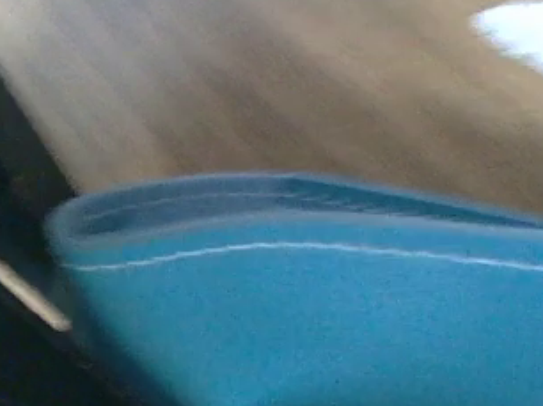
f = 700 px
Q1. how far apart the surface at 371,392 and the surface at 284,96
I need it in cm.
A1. 5.5

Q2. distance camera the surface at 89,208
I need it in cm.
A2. 8.1

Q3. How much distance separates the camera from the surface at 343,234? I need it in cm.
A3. 7.8

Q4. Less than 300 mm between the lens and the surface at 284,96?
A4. yes

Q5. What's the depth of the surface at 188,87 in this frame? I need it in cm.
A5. 12.9

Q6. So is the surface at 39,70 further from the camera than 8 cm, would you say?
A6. yes

